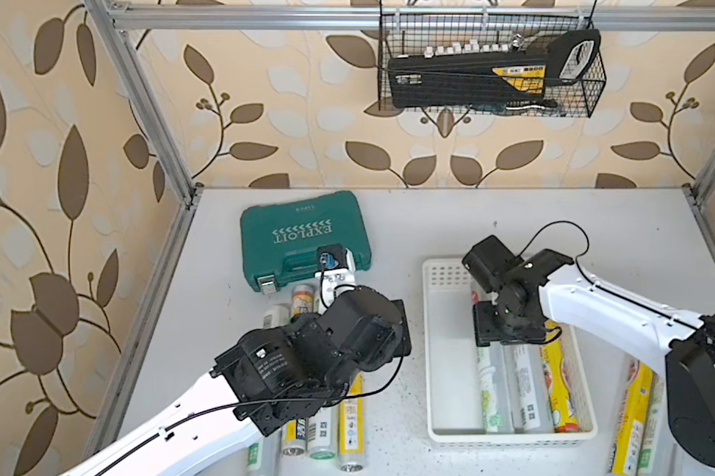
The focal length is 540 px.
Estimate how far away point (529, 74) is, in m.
0.828
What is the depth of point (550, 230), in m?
0.834
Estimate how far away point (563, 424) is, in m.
0.856
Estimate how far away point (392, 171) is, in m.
1.233
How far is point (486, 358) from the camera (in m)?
0.921
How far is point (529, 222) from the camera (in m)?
1.176
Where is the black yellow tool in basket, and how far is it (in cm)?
(523, 73), 82.9 cm
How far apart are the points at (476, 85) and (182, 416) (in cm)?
63.7
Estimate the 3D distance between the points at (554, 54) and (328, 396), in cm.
63.2
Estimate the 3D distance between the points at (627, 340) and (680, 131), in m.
0.745
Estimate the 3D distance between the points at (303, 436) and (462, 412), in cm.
25.9
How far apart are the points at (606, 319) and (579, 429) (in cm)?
35.9
